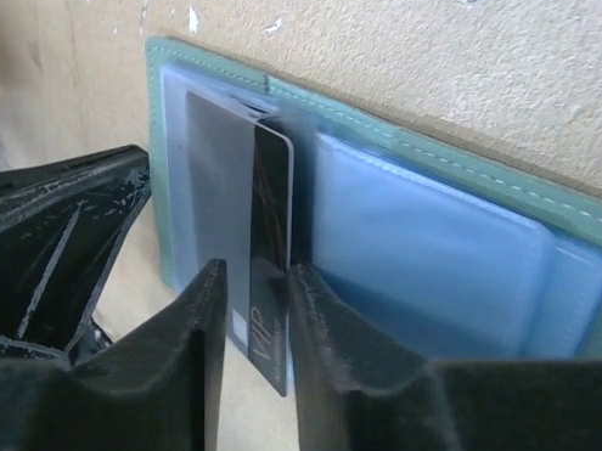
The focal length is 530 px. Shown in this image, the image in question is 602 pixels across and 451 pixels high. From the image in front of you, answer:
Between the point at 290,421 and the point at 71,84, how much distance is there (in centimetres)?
18.2

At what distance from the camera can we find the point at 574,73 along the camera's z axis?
0.09m

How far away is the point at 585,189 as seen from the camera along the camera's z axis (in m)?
0.10

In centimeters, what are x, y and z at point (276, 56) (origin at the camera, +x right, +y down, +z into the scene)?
(-0.7, -4.5, 13.8)

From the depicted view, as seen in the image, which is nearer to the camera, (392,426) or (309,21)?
(392,426)

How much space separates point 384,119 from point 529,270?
0.147 feet

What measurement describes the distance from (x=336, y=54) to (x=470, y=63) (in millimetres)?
34

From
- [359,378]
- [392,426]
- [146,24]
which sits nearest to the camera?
[392,426]

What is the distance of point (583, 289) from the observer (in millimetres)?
96

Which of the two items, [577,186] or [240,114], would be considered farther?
[240,114]

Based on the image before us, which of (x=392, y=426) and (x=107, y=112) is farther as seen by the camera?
(x=107, y=112)

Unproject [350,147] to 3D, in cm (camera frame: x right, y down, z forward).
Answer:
(1.1, -1.8, 12.5)

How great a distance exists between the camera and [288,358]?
163 mm

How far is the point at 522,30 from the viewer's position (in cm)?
9.3

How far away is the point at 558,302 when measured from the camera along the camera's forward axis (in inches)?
3.94

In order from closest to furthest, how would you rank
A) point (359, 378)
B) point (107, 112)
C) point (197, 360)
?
point (359, 378) < point (197, 360) < point (107, 112)

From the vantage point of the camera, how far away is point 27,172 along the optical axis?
0.18 metres

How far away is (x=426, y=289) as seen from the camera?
0.394ft

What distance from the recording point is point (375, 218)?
12.4 centimetres

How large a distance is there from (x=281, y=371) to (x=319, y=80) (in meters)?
0.09

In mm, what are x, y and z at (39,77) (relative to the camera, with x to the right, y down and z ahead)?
(-140, -80, 271)

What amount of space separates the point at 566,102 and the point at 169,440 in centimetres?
8.3

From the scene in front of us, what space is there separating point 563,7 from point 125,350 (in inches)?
3.53
